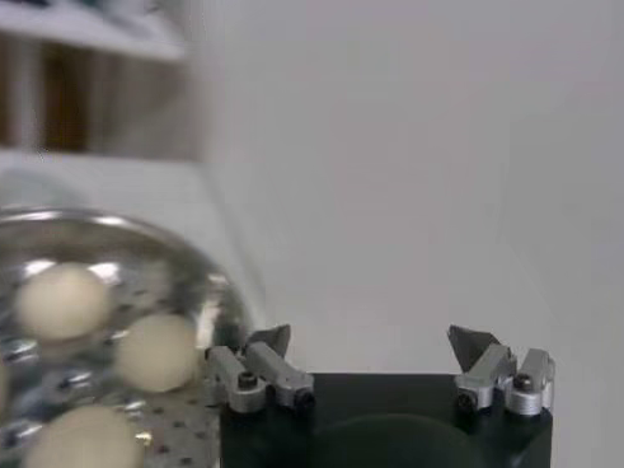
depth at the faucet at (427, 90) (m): Not in the image
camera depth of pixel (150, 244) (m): 0.454
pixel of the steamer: (93, 242)
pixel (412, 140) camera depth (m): 0.439
